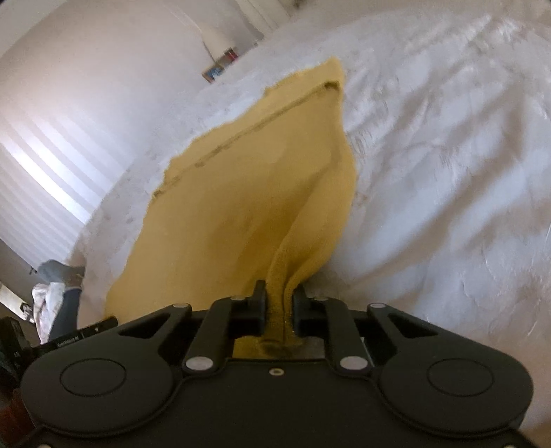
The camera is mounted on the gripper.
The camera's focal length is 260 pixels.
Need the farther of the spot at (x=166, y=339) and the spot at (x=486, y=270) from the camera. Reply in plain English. Depth comparison of the spot at (x=166, y=339) and the spot at (x=486, y=270): the farther is the spot at (x=486, y=270).
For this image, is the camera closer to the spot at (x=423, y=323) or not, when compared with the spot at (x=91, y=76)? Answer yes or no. yes
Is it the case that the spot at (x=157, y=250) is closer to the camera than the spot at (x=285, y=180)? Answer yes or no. no
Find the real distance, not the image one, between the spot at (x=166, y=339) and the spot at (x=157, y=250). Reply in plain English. Going straight from the spot at (x=166, y=339) to the spot at (x=157, y=250) covers 29.2 cm.
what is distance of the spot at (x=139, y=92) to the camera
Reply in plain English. Along the camera's viewing axis, the spot at (x=139, y=92) is 144.5 cm out.
